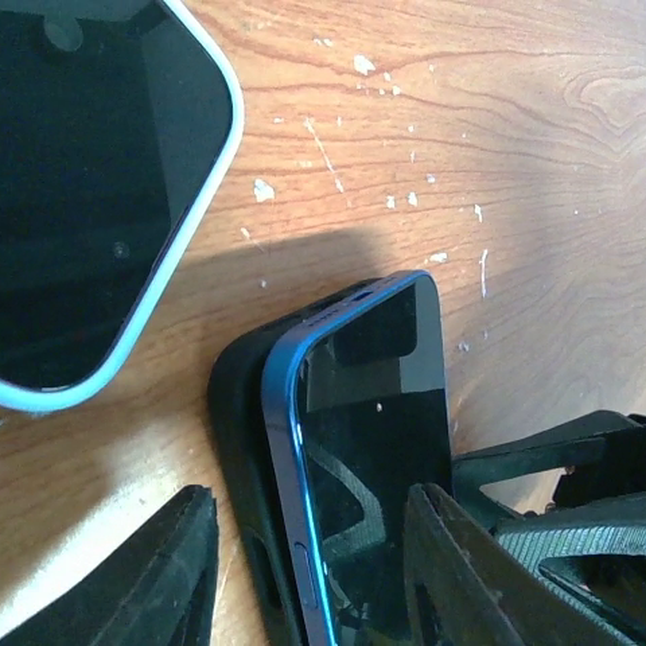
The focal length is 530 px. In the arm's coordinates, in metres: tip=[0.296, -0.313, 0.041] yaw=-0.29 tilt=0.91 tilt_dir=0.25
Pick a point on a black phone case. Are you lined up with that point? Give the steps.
Black phone case: at (237, 370)
Where the gripper would land if it went straight down: (253, 497)
Error right in the picture ≈ -0.001 m
Error up in the picture ≈ 0.026 m
Picture right, in the arm's axes = (cos(yaw), sin(yaw)) = (cos(-0.29), sin(-0.29)) = (0.958, -0.286)
Picture up, in the arm's axes = (-sin(yaw), cos(yaw)) = (0.286, 0.958)
Move = error right × picture right + error up × picture up = -0.001 × (0.958, -0.286) + 0.026 × (0.286, 0.958) = (0.006, 0.025) m
New position = tip + move = (0.296, -0.313) + (0.006, 0.025) = (0.302, -0.288) m
Distance to move = √(0.006² + 0.025²) = 0.026 m
Lined up (within 0.02 m)? 0.026 ≥ 0.02, so no
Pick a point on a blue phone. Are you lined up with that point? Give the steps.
Blue phone: at (354, 377)
Where the gripper would land if it went straight down: (253, 497)
Error right in the picture ≈ 0.022 m
Error up in the picture ≈ 0.023 m
Picture right, in the arm's axes = (cos(yaw), sin(yaw)) = (cos(-0.29), sin(-0.29)) = (0.958, -0.286)
Picture up, in the arm's axes = (-sin(yaw), cos(yaw)) = (0.286, 0.958)
Move = error right × picture right + error up × picture up = 0.022 × (0.958, -0.286) + 0.023 × (0.286, 0.958) = (0.028, 0.016) m
New position = tip + move = (0.296, -0.313) + (0.028, 0.016) = (0.324, -0.297) m
Distance to move = √(0.028² + 0.016²) = 0.032 m
Lined up (within 0.02 m)? 0.032 ≥ 0.02, so no
